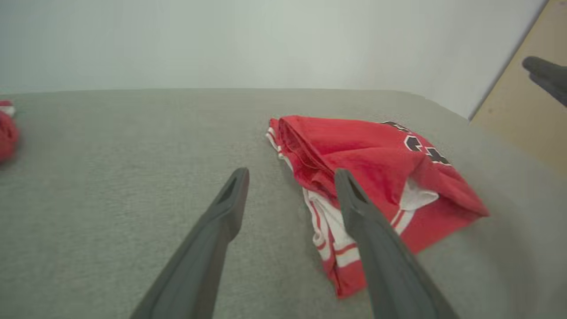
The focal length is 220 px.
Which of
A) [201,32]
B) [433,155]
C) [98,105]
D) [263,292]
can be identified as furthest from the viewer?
[201,32]

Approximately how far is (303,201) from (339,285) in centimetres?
7.4

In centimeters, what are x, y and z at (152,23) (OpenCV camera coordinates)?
(-27.8, -28.2, 46.3)

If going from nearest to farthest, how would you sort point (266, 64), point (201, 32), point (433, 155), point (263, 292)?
point (263, 292) → point (433, 155) → point (201, 32) → point (266, 64)

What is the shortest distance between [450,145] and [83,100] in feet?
1.858

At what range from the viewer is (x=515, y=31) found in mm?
934

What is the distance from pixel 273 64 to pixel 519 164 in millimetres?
578

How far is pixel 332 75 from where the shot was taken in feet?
2.321

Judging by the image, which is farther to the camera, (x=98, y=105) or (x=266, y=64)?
(x=266, y=64)

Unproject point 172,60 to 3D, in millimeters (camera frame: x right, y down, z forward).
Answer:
(-258, -224, 517)

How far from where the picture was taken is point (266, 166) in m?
0.233

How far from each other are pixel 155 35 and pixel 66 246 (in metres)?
0.485

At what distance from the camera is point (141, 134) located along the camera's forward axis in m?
0.245

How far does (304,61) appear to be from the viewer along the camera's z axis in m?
0.644

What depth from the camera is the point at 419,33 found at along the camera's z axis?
2.422 ft

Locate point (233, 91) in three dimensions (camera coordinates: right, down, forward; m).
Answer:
(-0.087, -0.114, 0.398)

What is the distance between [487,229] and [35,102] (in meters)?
0.590

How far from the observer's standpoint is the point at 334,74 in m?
0.708

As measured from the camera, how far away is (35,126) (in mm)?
235

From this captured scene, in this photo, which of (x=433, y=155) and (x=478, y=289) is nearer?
(x=478, y=289)

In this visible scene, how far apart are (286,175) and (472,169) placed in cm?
28.9

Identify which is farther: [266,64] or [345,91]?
[266,64]

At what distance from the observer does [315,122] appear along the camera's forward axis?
24.1 cm
